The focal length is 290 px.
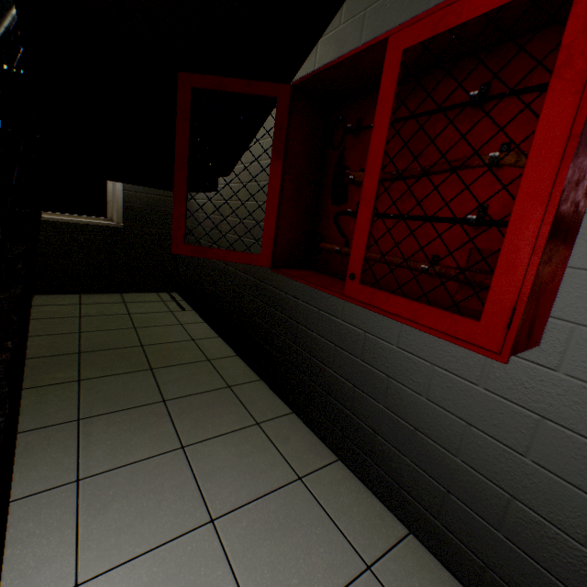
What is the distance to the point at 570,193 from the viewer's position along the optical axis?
783 mm

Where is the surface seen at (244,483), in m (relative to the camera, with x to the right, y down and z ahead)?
(-0.26, 1.01, 1.55)

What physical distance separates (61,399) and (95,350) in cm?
76

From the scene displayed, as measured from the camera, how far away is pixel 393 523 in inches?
57.1

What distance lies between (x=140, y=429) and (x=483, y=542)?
1.83 meters

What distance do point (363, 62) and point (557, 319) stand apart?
4.17 feet

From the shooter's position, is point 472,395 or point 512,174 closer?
point 512,174

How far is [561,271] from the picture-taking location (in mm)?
920

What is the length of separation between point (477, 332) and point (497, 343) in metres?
0.06

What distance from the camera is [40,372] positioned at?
7.41 feet

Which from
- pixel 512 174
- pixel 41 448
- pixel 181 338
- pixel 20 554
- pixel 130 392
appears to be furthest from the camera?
pixel 181 338

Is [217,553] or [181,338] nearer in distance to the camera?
[217,553]

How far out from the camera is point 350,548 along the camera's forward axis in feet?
4.29

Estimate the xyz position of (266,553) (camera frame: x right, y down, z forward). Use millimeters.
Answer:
(-114, 1100, 1241)

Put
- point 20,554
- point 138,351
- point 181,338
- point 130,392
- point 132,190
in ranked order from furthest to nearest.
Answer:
point 132,190
point 181,338
point 138,351
point 130,392
point 20,554

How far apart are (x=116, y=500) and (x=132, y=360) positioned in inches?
55.8

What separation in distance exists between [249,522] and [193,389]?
116cm

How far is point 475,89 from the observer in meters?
1.13

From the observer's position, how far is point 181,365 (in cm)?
264

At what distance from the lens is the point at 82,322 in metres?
3.26

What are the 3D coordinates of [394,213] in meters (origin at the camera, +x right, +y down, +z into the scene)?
(0.49, -0.39, 1.43)

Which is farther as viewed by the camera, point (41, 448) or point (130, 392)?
point (130, 392)

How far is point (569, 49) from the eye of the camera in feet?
2.28
